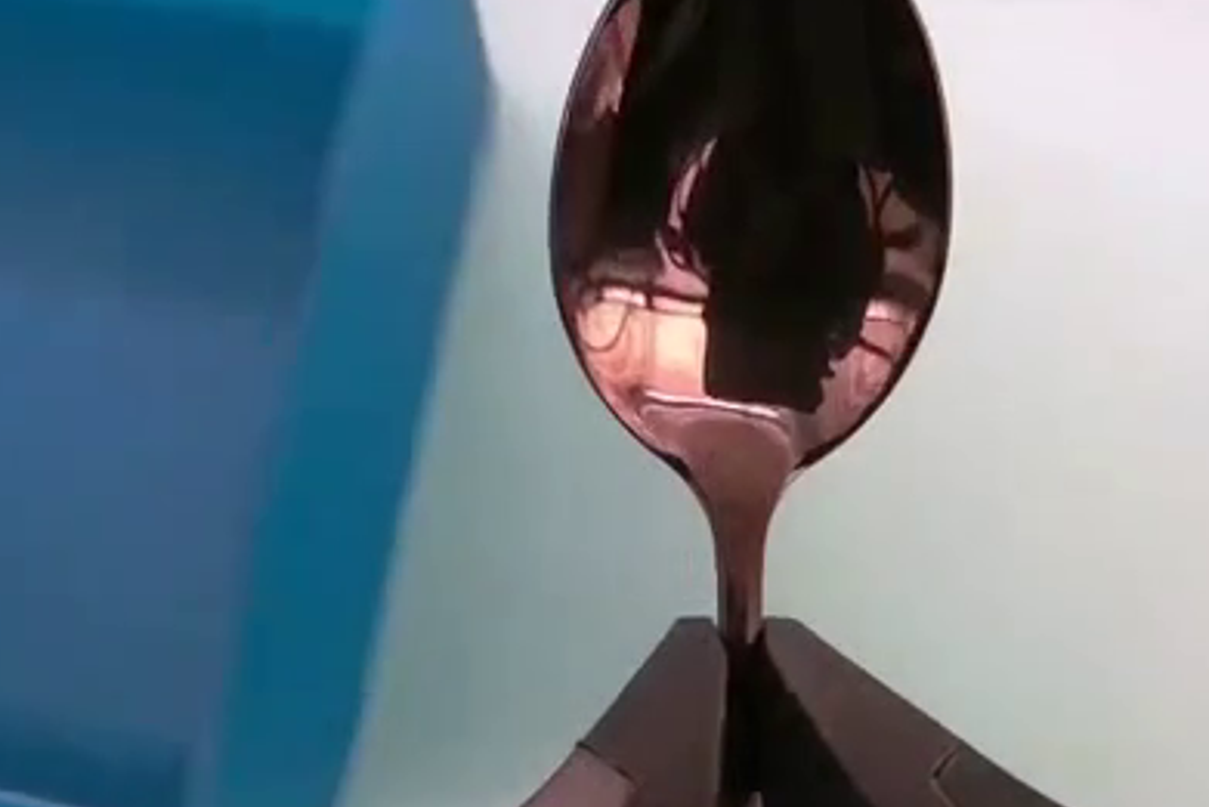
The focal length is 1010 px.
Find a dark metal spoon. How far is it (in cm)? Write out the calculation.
Position in the image: (756, 245)
Edges: (561, 303), (932, 303)
Size in the image = 932 - 561 = 371 px
Actual size ≈ 3.7 cm
Distance = focal length · actual size / size in the image = 1010 · 3.7 / 371 = 10.1 cm
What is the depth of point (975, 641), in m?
0.187
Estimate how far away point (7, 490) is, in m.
0.216
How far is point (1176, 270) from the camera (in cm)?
19.1
